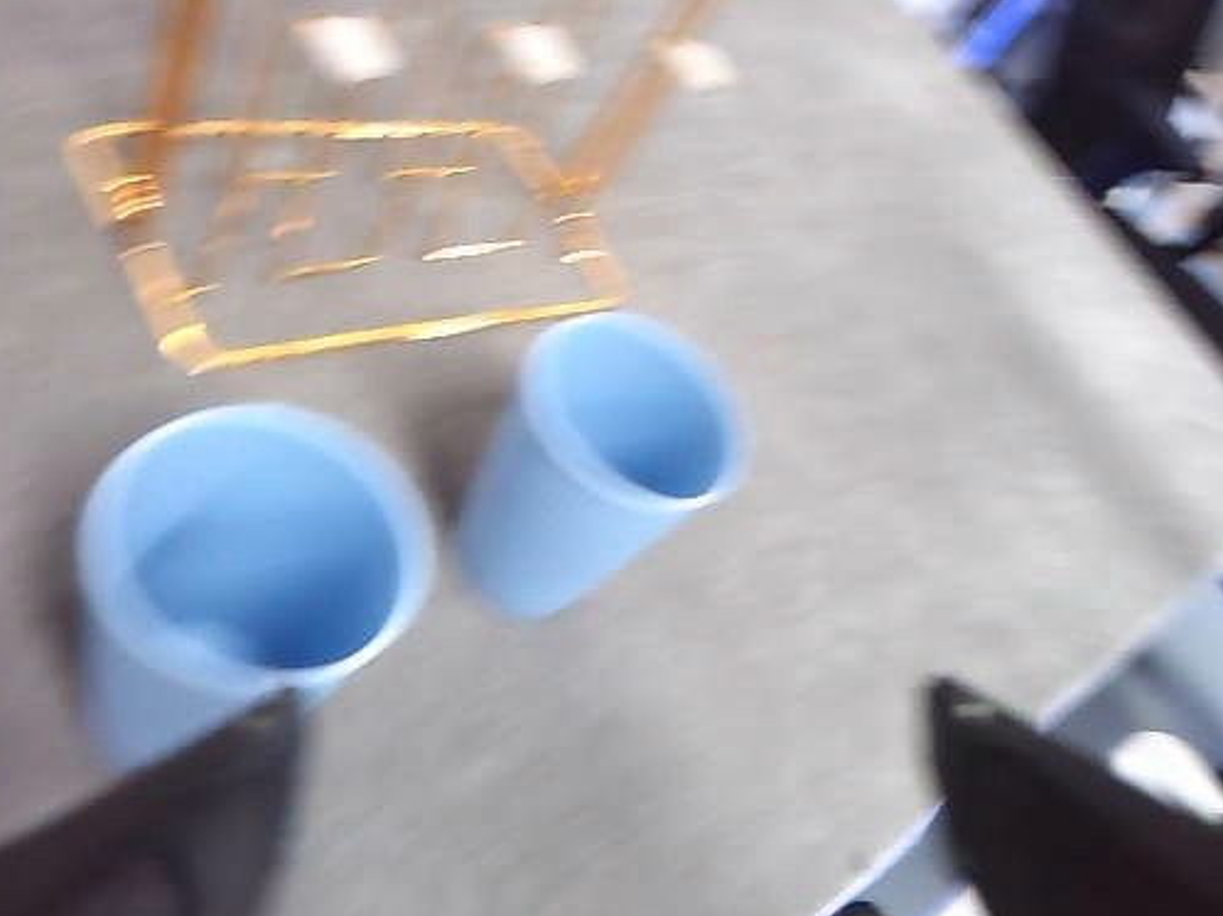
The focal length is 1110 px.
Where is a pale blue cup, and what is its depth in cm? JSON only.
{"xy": [617, 440], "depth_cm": 43.9}
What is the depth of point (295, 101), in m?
0.549
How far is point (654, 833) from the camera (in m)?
0.421
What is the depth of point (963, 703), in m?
0.124
